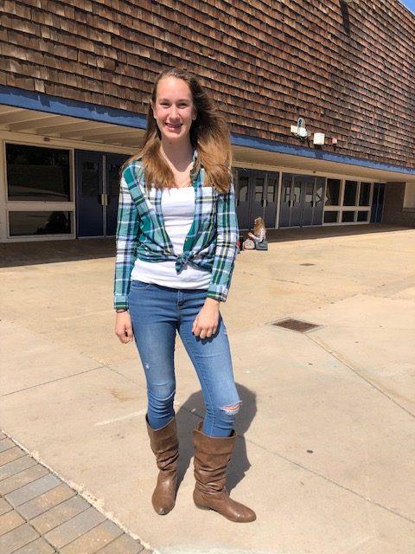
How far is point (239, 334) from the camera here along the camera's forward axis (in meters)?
4.76

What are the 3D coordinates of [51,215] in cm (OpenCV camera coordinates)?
(-358, -142, 1082)

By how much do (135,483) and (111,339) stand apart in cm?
221

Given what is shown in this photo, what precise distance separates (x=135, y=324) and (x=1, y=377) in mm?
1948

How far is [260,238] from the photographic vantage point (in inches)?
447

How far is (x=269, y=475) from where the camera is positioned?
245cm

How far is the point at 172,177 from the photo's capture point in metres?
1.98

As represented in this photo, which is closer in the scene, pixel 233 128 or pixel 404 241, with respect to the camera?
pixel 233 128

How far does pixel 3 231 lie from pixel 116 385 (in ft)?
24.9

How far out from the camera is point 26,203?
1018 centimetres

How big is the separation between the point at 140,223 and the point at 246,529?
4.61ft

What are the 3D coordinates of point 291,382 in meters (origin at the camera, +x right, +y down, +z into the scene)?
(0.65, 0.81, 3.63)

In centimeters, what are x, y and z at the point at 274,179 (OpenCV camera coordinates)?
(240, -348, 1688)

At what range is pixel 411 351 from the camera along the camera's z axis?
4.43 m

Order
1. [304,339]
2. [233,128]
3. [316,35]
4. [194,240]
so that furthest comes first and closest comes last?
1. [316,35]
2. [233,128]
3. [304,339]
4. [194,240]

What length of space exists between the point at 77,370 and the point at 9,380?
1.60 ft

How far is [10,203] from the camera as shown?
32.4 ft

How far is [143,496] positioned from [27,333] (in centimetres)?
272

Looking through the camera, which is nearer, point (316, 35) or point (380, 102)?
point (316, 35)

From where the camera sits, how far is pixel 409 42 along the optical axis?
1711 centimetres

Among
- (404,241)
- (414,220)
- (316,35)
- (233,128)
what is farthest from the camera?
(414,220)

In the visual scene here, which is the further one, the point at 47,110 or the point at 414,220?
the point at 414,220

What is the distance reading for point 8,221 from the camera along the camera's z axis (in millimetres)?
9898
